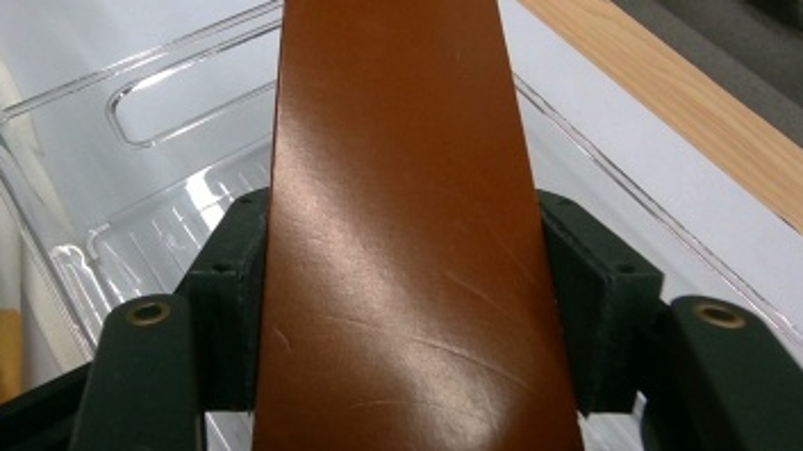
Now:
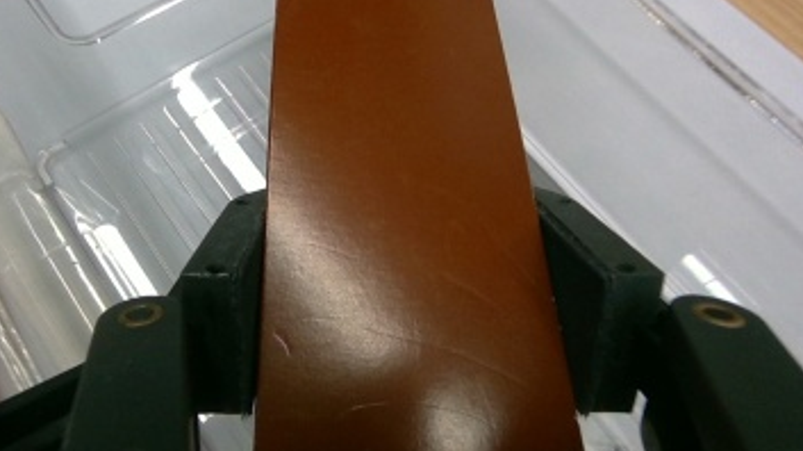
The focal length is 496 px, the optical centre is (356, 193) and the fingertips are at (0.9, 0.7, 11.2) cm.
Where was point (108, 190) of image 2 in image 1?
[143, 263]
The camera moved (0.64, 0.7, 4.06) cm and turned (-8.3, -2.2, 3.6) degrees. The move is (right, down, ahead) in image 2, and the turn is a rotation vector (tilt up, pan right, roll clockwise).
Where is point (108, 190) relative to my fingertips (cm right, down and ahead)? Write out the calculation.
Match in image 1: (143, 263)
Lens distortion: small
Corrected for the turn = (143, 263) rotated by (8.3, 2.2, -3.6) degrees = (170, 202)
Parallax in x = 170 - 108 = 62 px
Pixels from centre = 170 - 356 = -186 px
Depth = (focal length * move right - pixels from centre * move ahead) / parallax = (496 * 0.64 - (-186) * 4.06) / 62 = (317.44 - (-755.16)) / 62 = 1072.6 / 62 = 17.3 cm
Right of the camera = (x - centre x) * depth / focal length = (108 - 356) * 17.3 / 496 = -8.7 cm
Down from the camera = (y - centre y) * depth / focal length = (190 - 193) * 17.3 / 496 = -0.1 cm
From the fingertips = (right, down, depth) - fingertips = (-8.7, -0.1, 17.3) - (0.9, 0.7, 11.2) = (-9.6, -0.8, 6.1) cm
Would closing now pinch that exact spot? no
